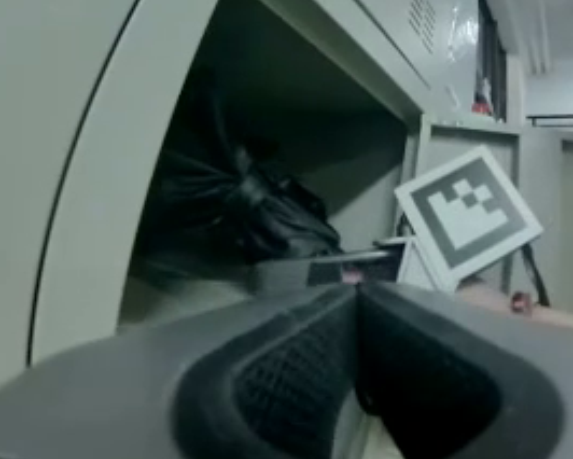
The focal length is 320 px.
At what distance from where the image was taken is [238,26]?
8.98 inches

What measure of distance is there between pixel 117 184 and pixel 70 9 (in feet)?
0.21

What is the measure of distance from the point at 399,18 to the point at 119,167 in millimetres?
256

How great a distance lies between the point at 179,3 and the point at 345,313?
5.28 inches

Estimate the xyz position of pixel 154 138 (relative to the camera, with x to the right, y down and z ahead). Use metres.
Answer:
(-0.052, -0.032, 0.121)

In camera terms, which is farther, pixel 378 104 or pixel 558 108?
pixel 558 108

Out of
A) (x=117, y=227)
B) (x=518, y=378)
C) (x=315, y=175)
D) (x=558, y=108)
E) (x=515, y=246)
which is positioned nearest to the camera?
(x=518, y=378)

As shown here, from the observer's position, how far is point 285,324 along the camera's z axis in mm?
92

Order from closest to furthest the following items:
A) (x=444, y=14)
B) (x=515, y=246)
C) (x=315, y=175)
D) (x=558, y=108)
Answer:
(x=515, y=246)
(x=444, y=14)
(x=315, y=175)
(x=558, y=108)

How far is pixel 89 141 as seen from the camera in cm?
10.5

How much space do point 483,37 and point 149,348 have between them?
5.77m

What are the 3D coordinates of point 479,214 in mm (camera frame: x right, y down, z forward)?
(106, -4, 163)

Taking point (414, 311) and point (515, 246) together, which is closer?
point (414, 311)

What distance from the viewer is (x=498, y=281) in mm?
274

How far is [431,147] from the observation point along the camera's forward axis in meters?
0.30

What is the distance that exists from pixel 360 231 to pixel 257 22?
0.27 m

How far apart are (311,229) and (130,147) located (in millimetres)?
160

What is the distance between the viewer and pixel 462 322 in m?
0.08

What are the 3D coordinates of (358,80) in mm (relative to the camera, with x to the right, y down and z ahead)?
(57, -121, 242)

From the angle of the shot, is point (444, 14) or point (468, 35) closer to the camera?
point (444, 14)

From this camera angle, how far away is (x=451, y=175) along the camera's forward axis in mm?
174

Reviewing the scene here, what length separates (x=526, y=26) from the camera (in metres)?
3.93

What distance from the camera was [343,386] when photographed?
115 millimetres
